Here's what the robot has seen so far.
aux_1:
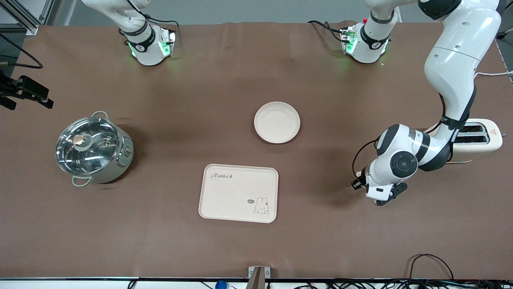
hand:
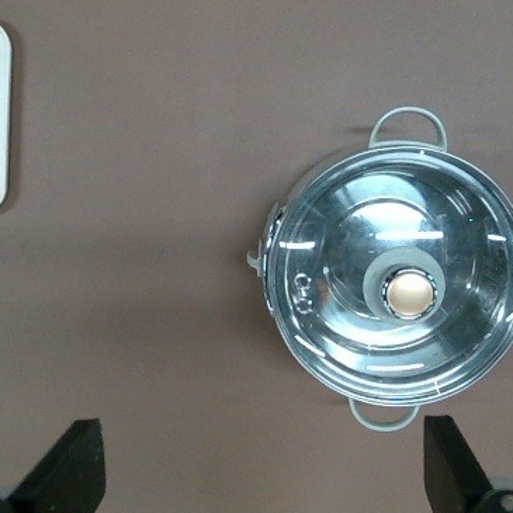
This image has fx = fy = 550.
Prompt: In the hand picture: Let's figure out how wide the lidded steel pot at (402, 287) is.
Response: ~24.2 cm

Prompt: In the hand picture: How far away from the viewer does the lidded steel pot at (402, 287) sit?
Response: ~44.4 cm

